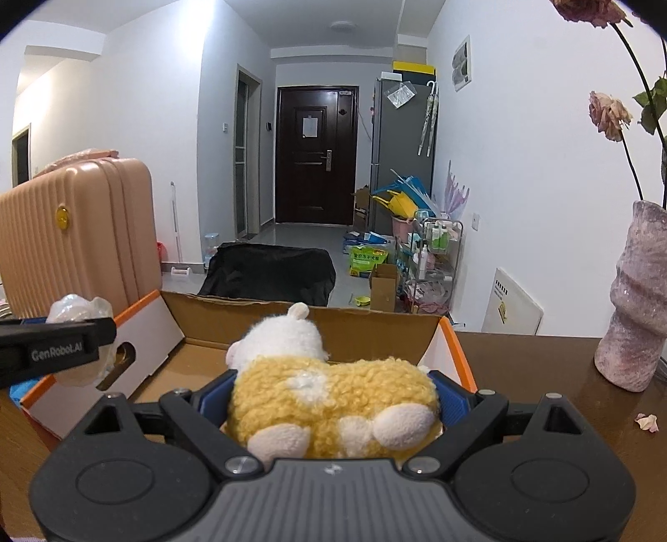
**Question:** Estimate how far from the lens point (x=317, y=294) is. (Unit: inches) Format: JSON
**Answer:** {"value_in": 42.4}

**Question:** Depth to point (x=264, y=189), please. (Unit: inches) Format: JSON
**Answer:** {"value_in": 158.5}

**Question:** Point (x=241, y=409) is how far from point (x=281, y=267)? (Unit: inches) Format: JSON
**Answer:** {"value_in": 39.8}

